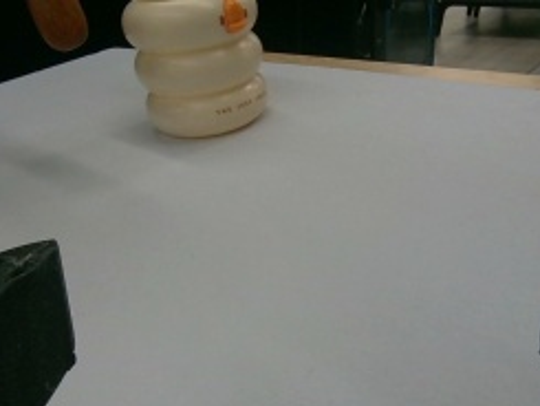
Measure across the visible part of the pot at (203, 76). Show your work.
True span ≈ 9.7 cm
Edges: (135, 68), (261, 68)
Apparent span = 261 - 135 = 126 px
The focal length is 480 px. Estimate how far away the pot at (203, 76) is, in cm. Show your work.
Depth = focal length × true span / apparent span = 480 × 9.7 / 126 = 37.0 cm
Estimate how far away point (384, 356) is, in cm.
18.3
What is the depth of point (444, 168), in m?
0.295
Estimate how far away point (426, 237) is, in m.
0.241
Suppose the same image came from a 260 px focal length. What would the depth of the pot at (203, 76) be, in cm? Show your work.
Depth = focal length × true span / apparent span = 260 × 9.7 / 126 = 20.0 cm
